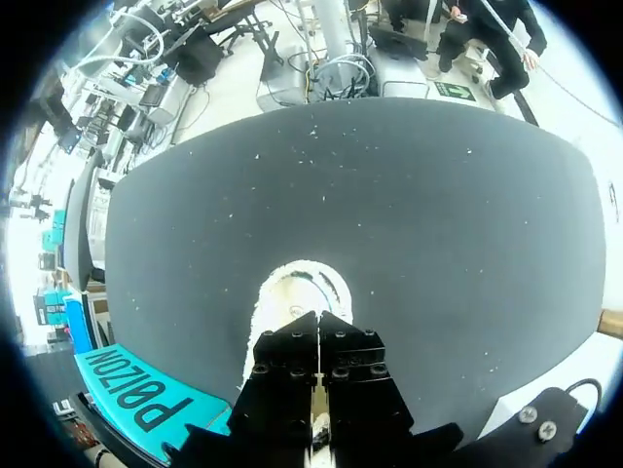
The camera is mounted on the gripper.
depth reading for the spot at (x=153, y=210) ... 245 millimetres
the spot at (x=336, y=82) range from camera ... 790 millimetres
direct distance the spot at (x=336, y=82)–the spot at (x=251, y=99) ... 651 millimetres
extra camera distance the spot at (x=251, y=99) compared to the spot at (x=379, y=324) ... 920 millimetres
